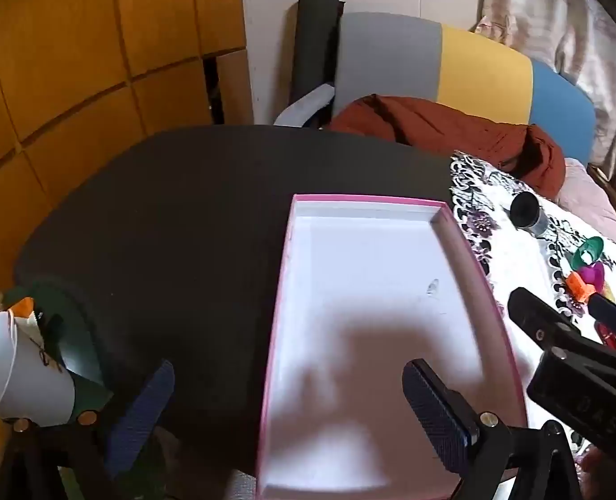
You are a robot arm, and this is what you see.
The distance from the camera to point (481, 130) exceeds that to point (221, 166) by two hundred forty-seven millimetres.
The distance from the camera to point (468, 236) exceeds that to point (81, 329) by ninety-six millimetres.
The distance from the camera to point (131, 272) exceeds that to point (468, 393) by ninety-eight millimetres.
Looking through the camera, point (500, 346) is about one hundred seventy-seven millimetres away.
